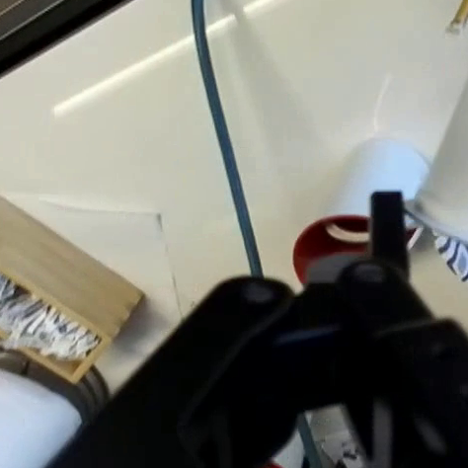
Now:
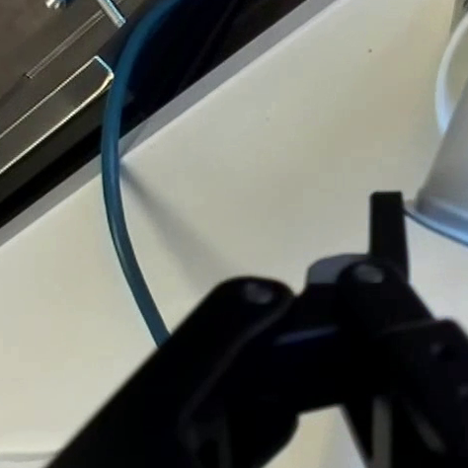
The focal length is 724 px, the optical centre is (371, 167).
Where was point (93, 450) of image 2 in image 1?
on the gripper
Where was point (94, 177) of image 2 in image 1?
out of view
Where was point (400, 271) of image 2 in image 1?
on the gripper
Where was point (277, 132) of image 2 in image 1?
out of view
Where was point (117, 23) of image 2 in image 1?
out of view
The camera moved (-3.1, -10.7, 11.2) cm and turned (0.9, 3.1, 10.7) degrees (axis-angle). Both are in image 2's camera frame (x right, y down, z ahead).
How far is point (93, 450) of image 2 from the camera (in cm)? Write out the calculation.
Same point in image 1: it moves with the camera, so can't triangulate
Depth by eye ≈ 8.5 cm
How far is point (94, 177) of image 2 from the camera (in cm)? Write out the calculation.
Same point in image 1: out of view, so can't triangulate
Depth by eye ≈ 39.2 cm
